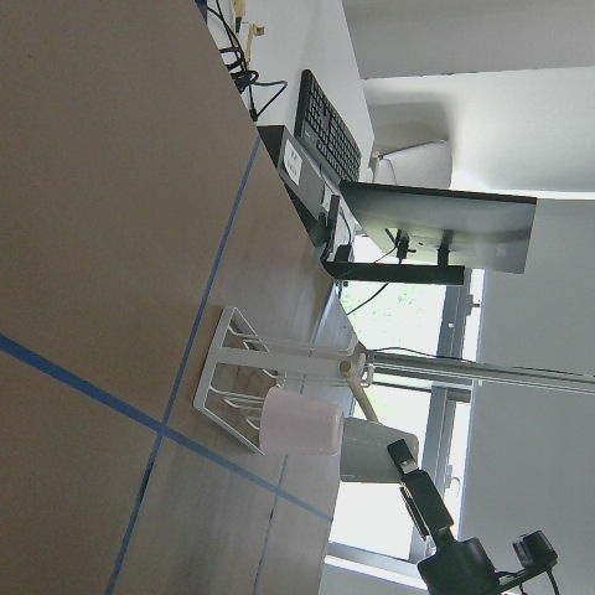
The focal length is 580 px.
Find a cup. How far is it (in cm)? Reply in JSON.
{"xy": [299, 424], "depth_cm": 63.5}
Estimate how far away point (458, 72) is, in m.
2.15
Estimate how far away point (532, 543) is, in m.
0.59
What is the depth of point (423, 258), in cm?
133.3
